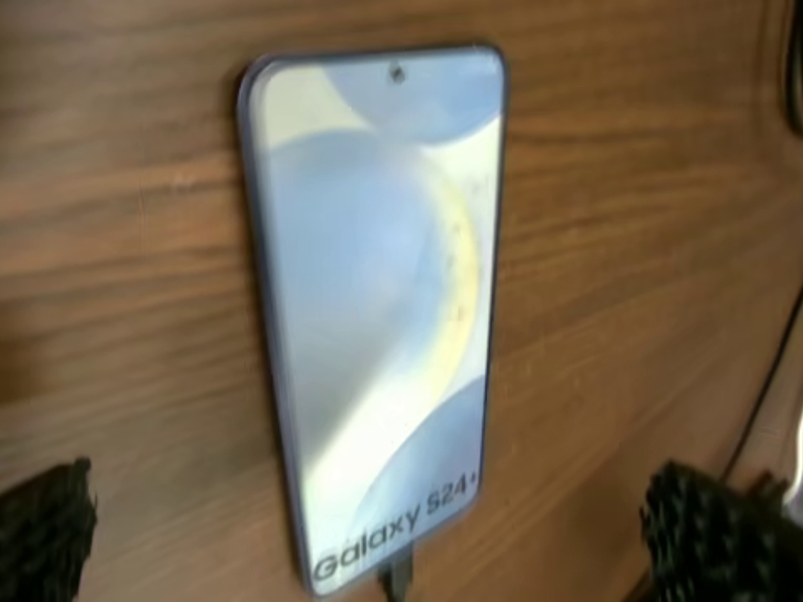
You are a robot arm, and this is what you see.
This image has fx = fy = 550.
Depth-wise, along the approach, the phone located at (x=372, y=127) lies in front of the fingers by 6.0 centimeters.
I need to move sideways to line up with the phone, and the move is 0.5 centimeters right.
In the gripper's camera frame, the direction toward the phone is up.
